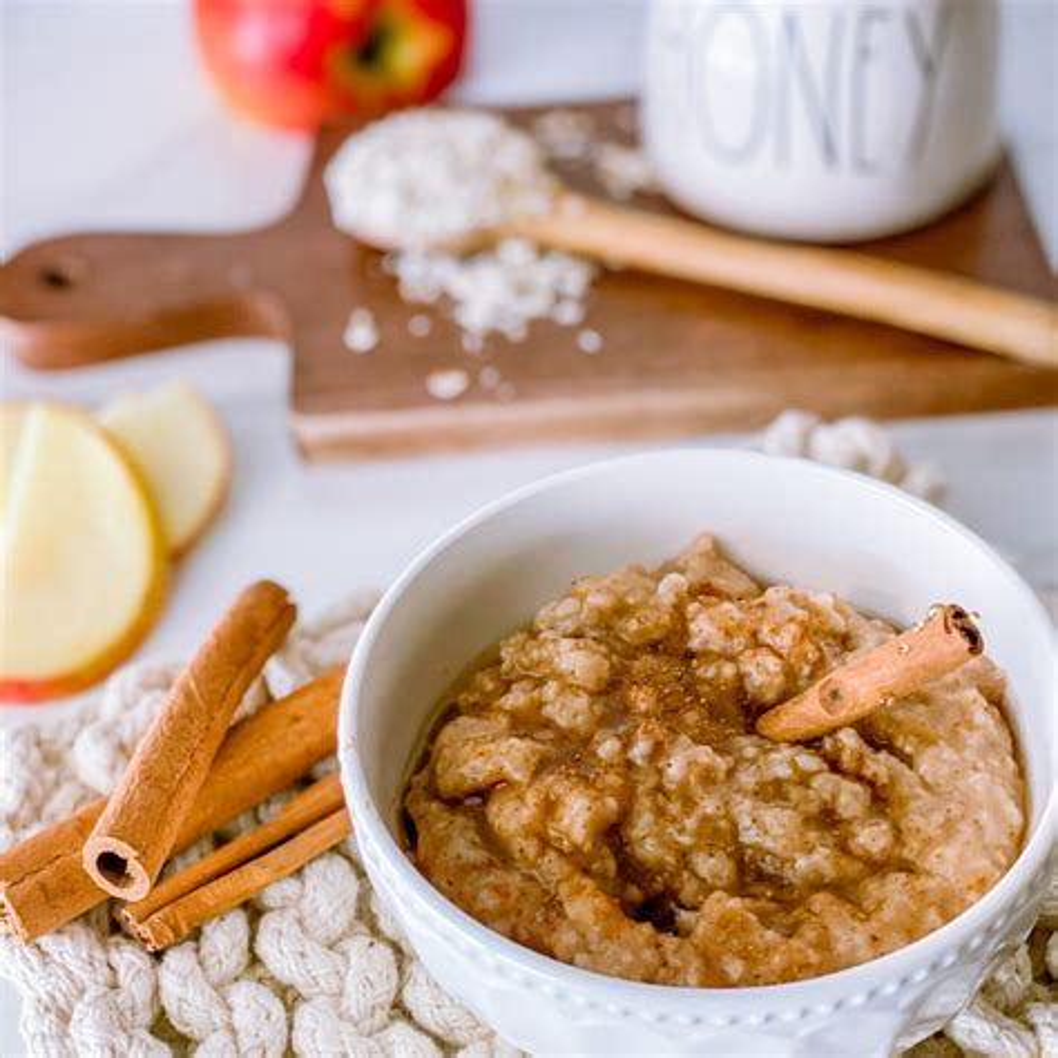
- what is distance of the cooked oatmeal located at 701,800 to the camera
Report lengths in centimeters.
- Around 48.8cm
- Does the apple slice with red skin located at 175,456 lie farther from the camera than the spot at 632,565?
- Yes
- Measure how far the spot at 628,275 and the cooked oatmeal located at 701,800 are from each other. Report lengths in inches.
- Around 9.9in
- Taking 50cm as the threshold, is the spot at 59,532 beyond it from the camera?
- Yes
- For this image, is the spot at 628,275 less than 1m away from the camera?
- Yes
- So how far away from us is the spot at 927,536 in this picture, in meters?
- Around 0.520m
